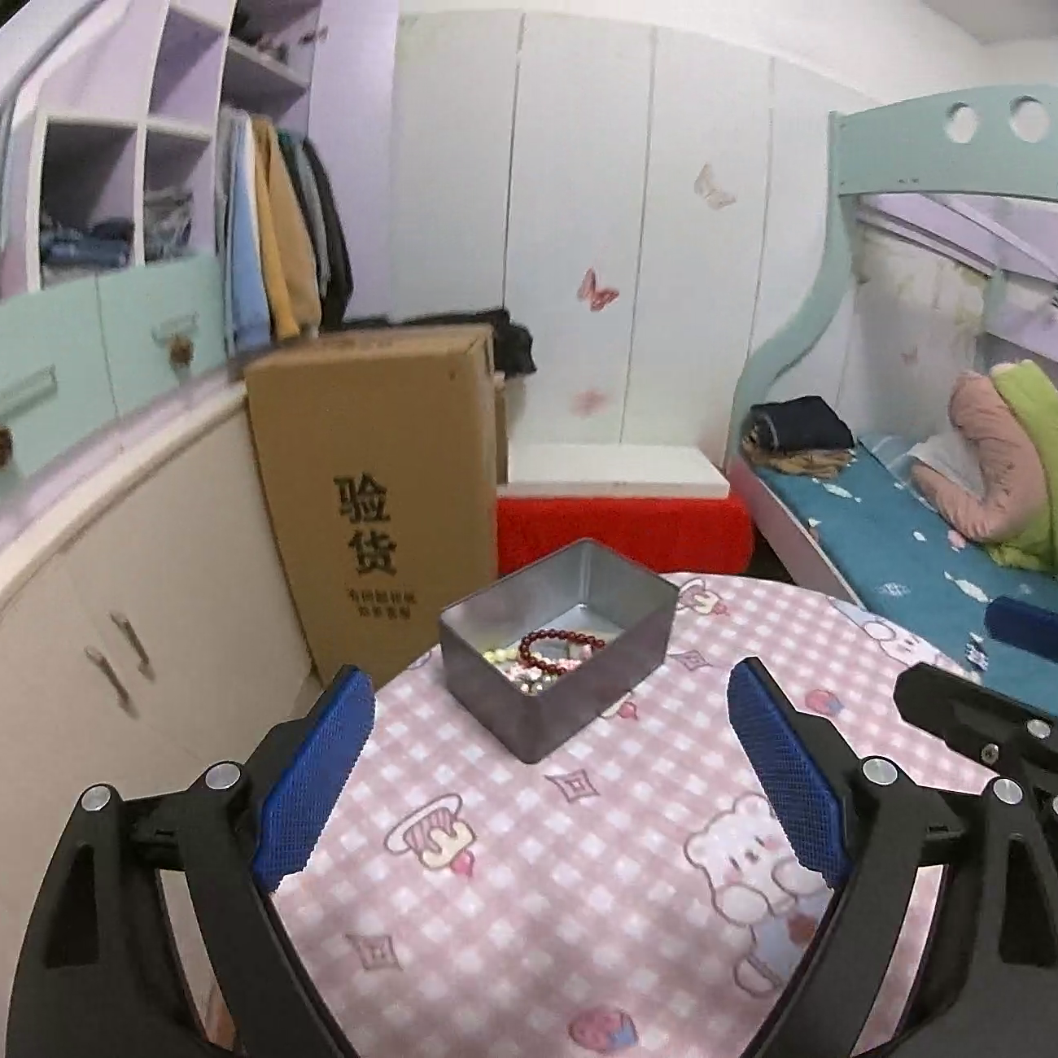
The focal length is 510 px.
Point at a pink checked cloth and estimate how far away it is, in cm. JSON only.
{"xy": [615, 894], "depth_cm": 21.8}
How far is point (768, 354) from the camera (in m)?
1.456
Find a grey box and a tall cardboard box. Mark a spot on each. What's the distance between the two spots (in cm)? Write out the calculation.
Grey box: pixel (583, 589), depth ≈ 42.0 cm
Tall cardboard box: pixel (375, 427), depth ≈ 82.8 cm
Difference across the image ≈ 40.6 cm
Depth difference = 82.8 - 42.0 = 40.8 cm
Distance = √(difference across the image² + depth difference²) = √(40.6² + 40.8²) = 57.6 cm
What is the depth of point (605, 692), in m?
0.316
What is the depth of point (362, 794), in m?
0.265
